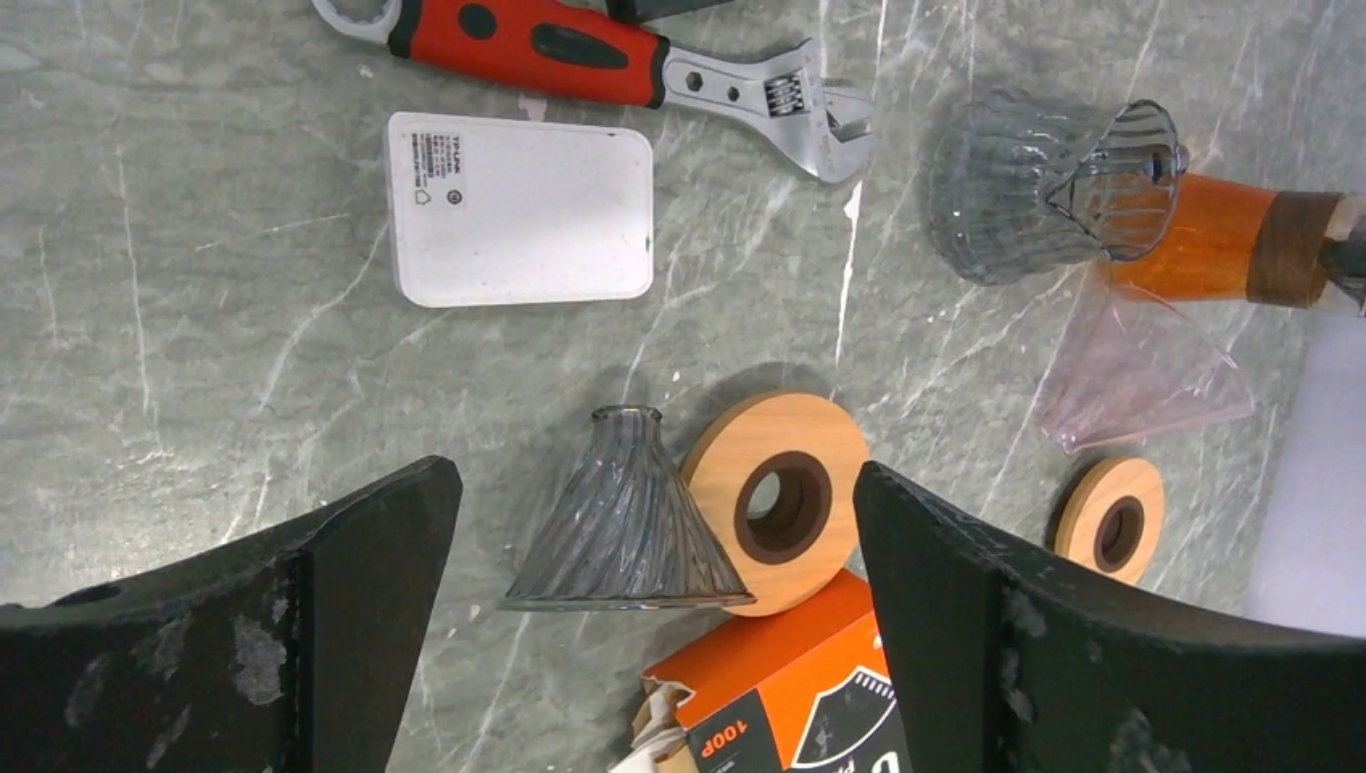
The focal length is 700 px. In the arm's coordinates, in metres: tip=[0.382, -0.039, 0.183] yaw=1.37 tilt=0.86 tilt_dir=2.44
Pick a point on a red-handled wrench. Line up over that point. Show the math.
Red-handled wrench: at (548, 47)
Where the gripper would land: (474, 376)
Error right in the picture: about 0.029 m
Error up in the picture: about 0.130 m
Picture right, in the arm's axes = (cos(yaw), sin(yaw)) = (cos(1.37), sin(1.37)) = (0.199, 0.980)
Picture up, in the arm's axes = (-sin(yaw), cos(yaw)) = (-0.980, 0.199)
Move = error right * picture right + error up * picture up = 0.029 * (0.199, 0.980) + 0.130 * (-0.980, 0.199) = (-0.122, 0.054) m
Goal = tip + move = (0.382, -0.039) + (-0.122, 0.054) = (0.260, 0.015) m
Length of the move = sqrt((-0.122)^2 + 0.054^2) = 0.133 m
Already lined up (within 0.02 m)? 0.133 >= 0.02, so no
